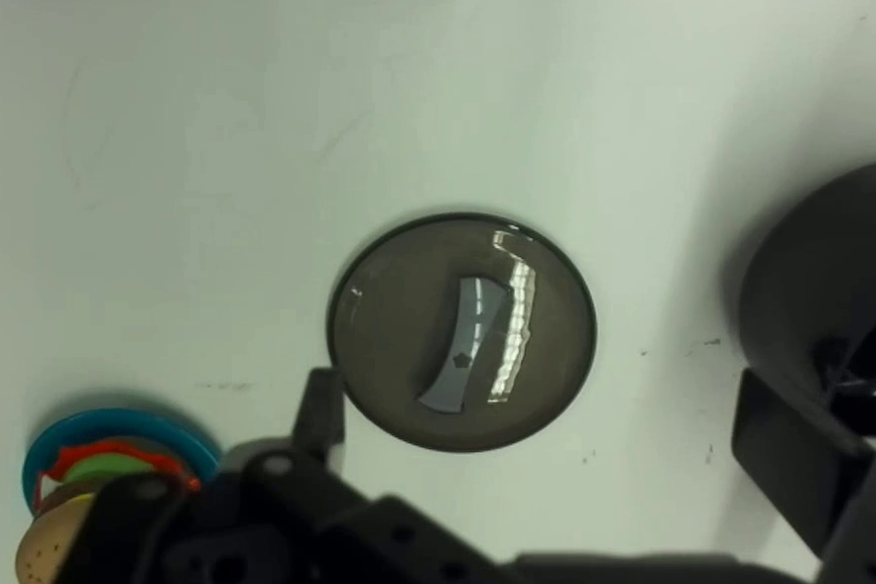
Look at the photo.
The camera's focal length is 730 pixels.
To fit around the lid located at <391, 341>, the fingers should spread eleven centimetres.
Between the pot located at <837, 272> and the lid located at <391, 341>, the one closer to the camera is the pot.
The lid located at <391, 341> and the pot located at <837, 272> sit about seventeen centimetres from each other.
